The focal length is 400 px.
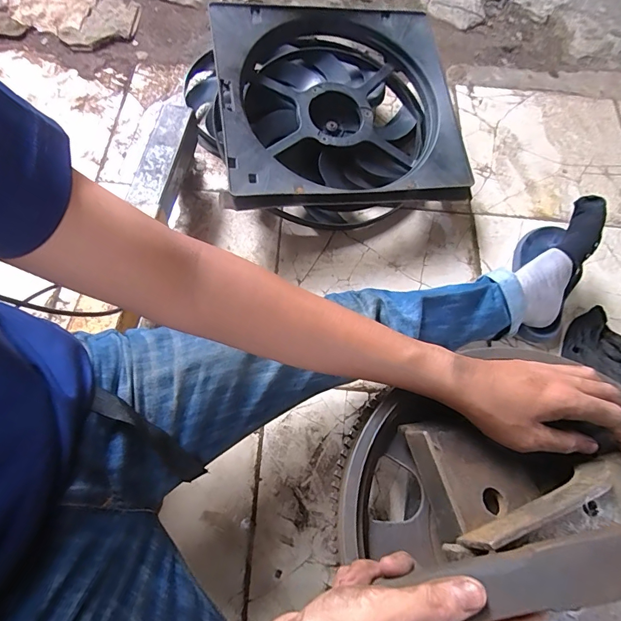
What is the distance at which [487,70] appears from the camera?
109.5 centimetres

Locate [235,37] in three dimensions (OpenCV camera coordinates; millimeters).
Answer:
(-146, -525, 774)

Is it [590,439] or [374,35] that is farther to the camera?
[374,35]

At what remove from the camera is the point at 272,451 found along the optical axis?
2.150 feet

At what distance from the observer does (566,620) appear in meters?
0.272

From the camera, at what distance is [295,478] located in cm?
64.2

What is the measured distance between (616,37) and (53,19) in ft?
4.865

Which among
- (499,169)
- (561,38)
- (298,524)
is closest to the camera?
(298,524)

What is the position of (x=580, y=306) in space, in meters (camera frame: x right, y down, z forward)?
(0.514, -0.007, 0.820)

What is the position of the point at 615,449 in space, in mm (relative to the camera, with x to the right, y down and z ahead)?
(244, 112, 345)

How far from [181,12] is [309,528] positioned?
1.267 metres

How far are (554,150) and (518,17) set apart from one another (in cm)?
52.0

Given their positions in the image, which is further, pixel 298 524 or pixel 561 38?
pixel 561 38

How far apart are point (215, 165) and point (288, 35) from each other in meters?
0.312

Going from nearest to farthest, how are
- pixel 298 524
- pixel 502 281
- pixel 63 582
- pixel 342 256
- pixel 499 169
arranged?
pixel 63 582 < pixel 298 524 < pixel 502 281 < pixel 342 256 < pixel 499 169

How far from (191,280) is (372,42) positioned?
0.834 m

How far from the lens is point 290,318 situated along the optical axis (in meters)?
0.317

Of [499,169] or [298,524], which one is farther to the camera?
[499,169]

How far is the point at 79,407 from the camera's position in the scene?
1.126ft

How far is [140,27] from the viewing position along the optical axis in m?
1.024

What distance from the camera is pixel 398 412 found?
1.192 feet

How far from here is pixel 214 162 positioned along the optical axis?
0.881 meters

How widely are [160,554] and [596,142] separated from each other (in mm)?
1219
